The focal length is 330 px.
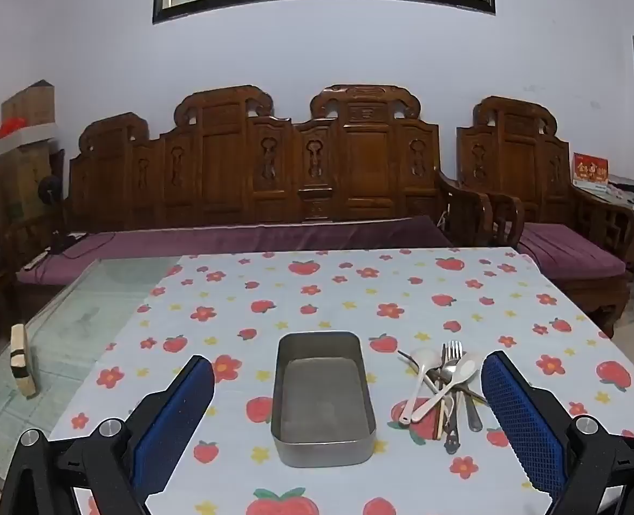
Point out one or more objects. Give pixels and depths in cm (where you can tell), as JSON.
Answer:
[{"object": "armchair", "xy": [537, 198], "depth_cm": 144.3}, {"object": "empty grey metal tin", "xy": [322, 398], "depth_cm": 44.7}, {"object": "carved wooden sofa", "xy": [262, 177], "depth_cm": 153.4}, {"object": "small wooden block", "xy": [22, 365]}]

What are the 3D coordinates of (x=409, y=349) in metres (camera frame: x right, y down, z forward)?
(0.157, 0.158, 0.539)

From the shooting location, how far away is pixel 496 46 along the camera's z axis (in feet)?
4.165

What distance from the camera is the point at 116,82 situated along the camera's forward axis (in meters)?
1.443

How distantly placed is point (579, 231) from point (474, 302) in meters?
1.236

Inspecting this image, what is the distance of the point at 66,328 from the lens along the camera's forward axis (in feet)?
1.996

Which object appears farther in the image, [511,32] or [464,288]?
[511,32]

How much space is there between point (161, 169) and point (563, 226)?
213.3cm

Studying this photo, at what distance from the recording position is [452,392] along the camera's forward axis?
43.2cm

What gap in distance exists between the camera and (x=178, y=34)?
52.96 inches

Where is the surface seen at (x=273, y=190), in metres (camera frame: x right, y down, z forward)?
(-0.209, -0.315, 1.539)

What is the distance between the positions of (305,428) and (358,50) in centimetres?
157.0

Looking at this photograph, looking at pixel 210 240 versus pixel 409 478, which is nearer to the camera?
pixel 409 478

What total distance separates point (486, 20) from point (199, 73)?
150.1 cm

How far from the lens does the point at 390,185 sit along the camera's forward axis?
1.504m

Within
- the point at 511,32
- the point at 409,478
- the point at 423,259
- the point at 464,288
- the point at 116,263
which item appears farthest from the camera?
the point at 511,32

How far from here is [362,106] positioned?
144.4 cm

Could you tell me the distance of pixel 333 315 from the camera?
0.645m
